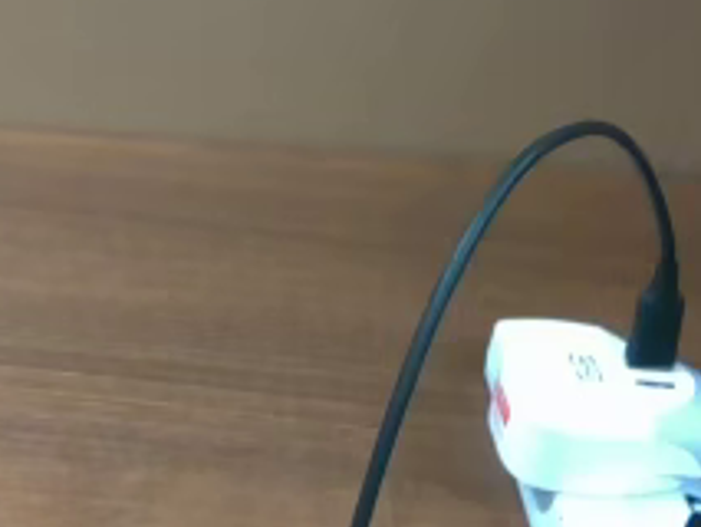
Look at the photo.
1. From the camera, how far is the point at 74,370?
about 0.418 m
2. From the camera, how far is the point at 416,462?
about 0.403 m
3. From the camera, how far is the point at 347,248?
about 0.534 m
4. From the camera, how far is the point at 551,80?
about 0.628 m
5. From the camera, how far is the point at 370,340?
about 0.466 m
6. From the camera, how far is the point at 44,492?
about 0.359 m
